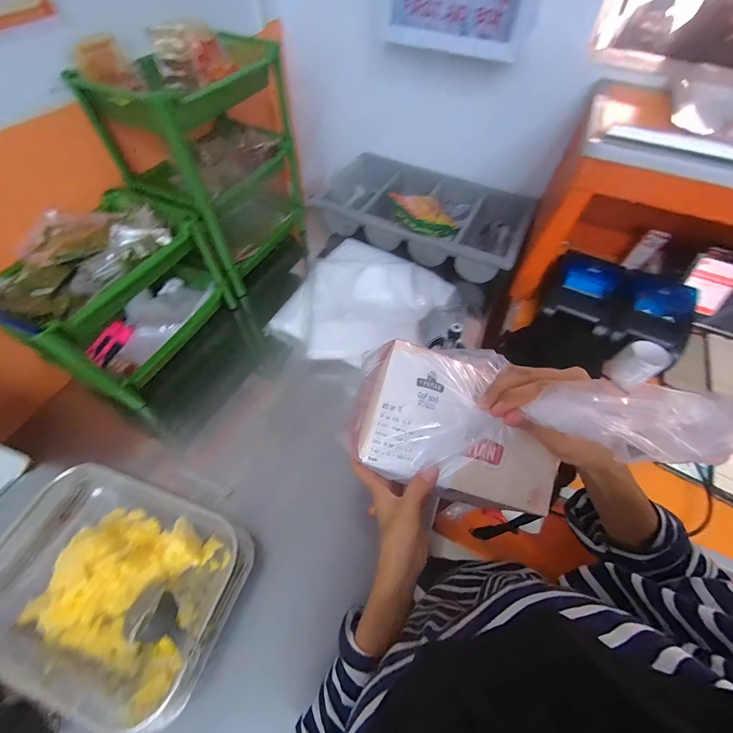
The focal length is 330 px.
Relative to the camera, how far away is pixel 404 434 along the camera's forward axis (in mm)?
276

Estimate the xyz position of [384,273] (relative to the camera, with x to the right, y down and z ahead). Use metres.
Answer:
(0.038, -0.193, 0.682)

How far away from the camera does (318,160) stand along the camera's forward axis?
3.799ft

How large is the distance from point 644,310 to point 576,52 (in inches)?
22.08

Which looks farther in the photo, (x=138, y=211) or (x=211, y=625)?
(x=138, y=211)

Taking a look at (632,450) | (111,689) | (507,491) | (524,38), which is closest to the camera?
(632,450)

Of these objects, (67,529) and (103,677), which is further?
(67,529)

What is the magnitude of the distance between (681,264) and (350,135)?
3.288 ft

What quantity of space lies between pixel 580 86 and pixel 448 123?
36.2 cm

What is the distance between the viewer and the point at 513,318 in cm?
69.1

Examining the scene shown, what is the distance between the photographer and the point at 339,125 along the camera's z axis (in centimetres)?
106.7

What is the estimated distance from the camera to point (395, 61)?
881 mm

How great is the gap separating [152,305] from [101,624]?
53.2cm

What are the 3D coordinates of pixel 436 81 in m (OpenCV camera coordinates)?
(0.188, -0.770, 0.890)

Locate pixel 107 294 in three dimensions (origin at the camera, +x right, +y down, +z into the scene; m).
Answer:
(-0.373, -0.104, 0.474)

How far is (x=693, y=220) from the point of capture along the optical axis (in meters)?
0.694

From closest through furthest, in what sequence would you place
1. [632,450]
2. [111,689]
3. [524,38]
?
[632,450]
[111,689]
[524,38]

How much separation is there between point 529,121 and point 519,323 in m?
0.563

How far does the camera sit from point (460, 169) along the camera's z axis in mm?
1062

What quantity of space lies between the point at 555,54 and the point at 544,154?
0.680 feet

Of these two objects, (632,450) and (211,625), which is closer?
(632,450)

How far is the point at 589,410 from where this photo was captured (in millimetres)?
203

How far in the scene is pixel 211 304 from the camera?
2.142 ft
